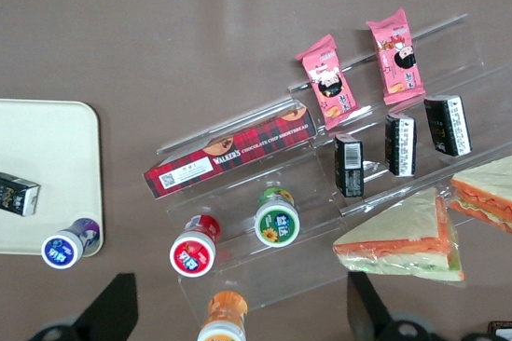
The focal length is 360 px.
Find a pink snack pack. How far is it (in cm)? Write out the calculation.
Location: (391, 33)
Edge pixels: (386, 19), (405, 99)
Apparent span = sqrt((405 - 386)**2 + (99 - 19)**2) = 82 px
True span ~ 11.6 cm
Distance = focal length * true span / apparent span = 360 * 11.6 / 82 = 50.9 cm
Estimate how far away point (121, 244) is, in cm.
62.0
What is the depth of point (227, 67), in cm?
56.8
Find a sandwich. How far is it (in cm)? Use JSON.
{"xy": [409, 239], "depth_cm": 37.7}
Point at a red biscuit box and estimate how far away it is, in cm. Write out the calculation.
Location: (292, 128)
Edge pixels: (147, 184), (312, 119)
Apparent span = sqrt((312 - 147)**2 + (184 - 119)**2) = 177 px
True span ~ 23.8 cm
Distance = focal length * true span / apparent span = 360 * 23.8 / 177 = 48.4 cm
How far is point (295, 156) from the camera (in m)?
0.569
